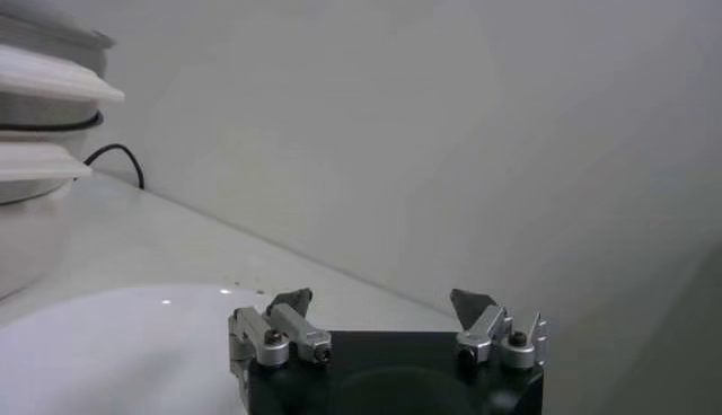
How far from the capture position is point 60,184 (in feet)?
1.03

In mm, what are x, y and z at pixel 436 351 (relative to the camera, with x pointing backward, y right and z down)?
(-155, 30, 60)

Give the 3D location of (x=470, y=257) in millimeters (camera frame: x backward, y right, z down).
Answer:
(-552, 158, 73)

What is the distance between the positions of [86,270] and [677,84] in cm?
72.6

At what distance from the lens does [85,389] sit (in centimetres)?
24.7

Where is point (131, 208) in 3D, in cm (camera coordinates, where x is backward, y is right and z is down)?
(-53.2, -33.9, -0.2)

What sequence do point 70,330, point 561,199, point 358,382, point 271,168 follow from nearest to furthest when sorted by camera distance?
point 358,382 < point 70,330 < point 561,199 < point 271,168

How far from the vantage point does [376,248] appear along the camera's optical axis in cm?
57.0

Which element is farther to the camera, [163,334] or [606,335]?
[606,335]

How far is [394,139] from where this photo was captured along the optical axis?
21.07 inches

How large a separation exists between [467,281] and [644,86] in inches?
13.80

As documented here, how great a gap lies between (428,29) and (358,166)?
0.691ft

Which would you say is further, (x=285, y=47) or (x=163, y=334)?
(x=285, y=47)

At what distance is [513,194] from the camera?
1.722 ft

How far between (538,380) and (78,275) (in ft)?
1.35

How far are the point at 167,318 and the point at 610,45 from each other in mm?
601

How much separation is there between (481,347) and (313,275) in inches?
16.47

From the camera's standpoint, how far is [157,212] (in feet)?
1.80

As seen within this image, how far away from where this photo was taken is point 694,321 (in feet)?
1.72

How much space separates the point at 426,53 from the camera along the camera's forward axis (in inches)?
19.99

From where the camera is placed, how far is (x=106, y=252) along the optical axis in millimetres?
413

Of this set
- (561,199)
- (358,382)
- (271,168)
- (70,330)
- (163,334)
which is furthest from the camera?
(271,168)

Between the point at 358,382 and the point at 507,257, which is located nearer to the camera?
the point at 358,382
